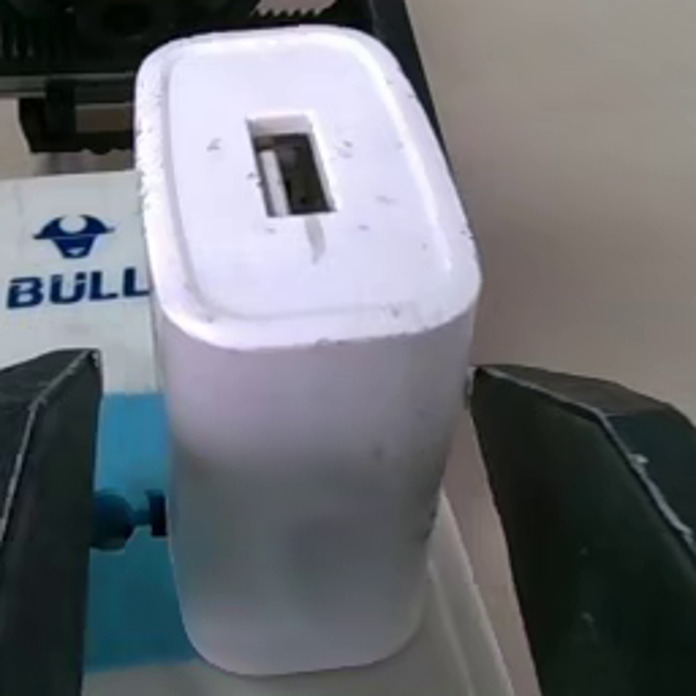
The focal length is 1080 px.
How long is the white charger at (308, 362) please? About 63 mm.
How wide do my fingers need to spread to hold the white charger at (308, 362)? About 25 mm.
